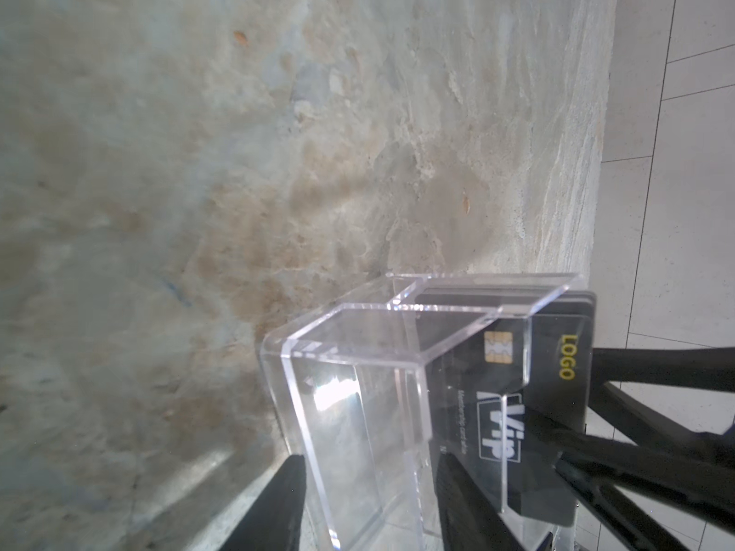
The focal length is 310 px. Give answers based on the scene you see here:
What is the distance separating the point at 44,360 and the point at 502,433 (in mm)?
125

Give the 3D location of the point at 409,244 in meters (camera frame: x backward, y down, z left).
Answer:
(-0.138, -0.013, -0.019)

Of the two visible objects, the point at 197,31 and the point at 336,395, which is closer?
the point at 197,31

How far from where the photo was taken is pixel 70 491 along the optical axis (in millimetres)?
64

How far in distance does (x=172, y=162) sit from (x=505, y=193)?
192mm

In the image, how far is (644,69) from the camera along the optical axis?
1.365 feet

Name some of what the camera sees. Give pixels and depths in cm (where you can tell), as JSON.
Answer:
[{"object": "clear acrylic stand", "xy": [351, 430]}, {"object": "black plastic credit cards", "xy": [552, 381], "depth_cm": 9.5}]

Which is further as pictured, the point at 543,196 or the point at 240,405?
the point at 543,196

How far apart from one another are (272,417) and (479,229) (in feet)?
0.487

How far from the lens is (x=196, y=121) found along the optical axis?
0.076 m

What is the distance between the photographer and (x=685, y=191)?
0.417 metres

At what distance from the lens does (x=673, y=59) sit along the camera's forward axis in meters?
0.398

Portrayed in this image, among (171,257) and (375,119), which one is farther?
(375,119)

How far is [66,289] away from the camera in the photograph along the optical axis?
6.2cm

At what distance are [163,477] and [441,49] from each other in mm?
177

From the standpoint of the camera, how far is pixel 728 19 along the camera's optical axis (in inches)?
14.39

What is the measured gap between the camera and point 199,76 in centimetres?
7.6

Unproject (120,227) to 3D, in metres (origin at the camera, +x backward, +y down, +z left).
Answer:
(-0.067, -0.010, 0.053)
